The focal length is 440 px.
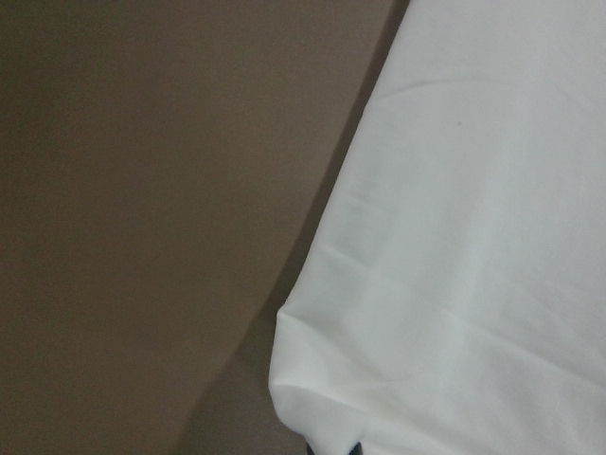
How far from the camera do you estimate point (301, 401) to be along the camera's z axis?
6.89 inches

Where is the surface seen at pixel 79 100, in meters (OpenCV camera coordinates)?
(-0.091, -0.052, 0.178)

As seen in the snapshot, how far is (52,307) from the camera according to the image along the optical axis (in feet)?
0.579

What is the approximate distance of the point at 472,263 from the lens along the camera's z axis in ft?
0.671

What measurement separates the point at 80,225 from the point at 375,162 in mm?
127

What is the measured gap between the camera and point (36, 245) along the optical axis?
0.175 meters

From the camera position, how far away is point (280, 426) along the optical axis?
0.637 feet

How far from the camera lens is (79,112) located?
0.582ft

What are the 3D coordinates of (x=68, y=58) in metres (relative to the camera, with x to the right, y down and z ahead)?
(-0.095, -0.069, 0.177)

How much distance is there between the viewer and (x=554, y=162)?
21.3cm

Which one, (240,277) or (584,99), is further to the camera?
(584,99)

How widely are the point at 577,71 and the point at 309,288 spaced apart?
0.551ft

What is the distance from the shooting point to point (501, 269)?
0.682ft

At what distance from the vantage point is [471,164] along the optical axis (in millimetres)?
205

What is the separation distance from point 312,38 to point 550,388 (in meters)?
0.199

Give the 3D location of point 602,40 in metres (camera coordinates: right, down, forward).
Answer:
(0.148, -0.094, 0.216)

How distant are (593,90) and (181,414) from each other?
0.245 metres

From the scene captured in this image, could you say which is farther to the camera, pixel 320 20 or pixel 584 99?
pixel 584 99

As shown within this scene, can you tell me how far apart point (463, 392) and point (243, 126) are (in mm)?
156

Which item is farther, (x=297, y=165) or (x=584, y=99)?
(x=584, y=99)

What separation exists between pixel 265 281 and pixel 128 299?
0.057 m
